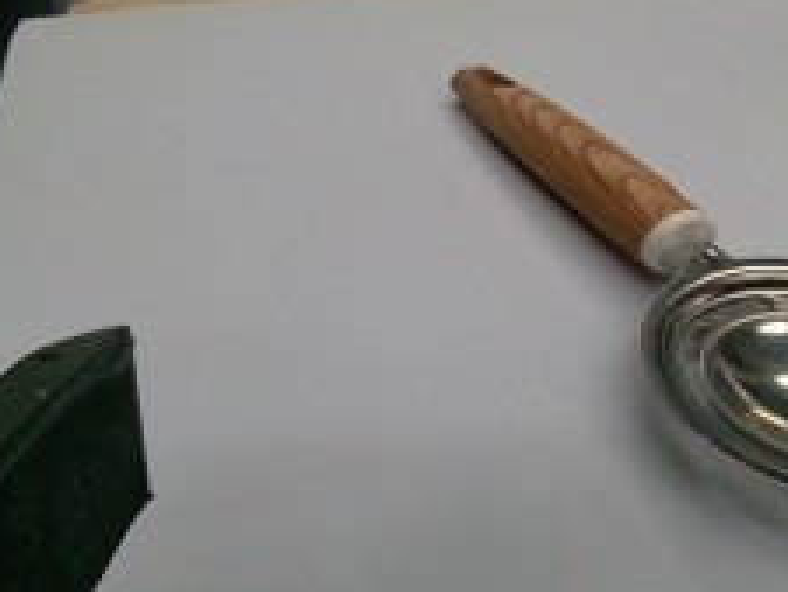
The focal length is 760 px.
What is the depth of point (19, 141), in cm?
26.5
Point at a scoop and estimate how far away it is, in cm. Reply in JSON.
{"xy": [744, 317], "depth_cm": 16.7}
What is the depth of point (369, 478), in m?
0.156
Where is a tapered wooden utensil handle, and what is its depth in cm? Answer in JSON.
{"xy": [614, 190], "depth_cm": 19.7}
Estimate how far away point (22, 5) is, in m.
1.175
